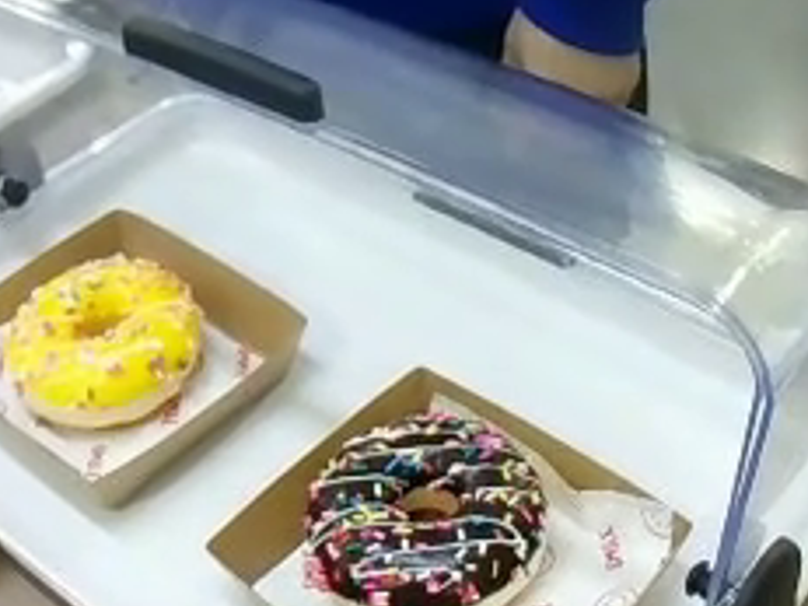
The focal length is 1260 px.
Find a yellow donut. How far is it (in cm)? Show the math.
Pixel: (103, 341)
Edge pixels: (22, 391), (190, 297)
Size in pixels = sqrt((190 - 22)^2 + (391 - 297)^2) = 193 px
True size: about 8.9 cm
Depth = focal length * true size / size in pixels = 1260 * 8.9 / 193 = 58.1 cm
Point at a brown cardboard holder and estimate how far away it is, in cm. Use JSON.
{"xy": [243, 310], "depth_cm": 59.3}
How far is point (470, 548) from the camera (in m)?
0.471
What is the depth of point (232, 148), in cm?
72.3
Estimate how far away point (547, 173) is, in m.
0.385
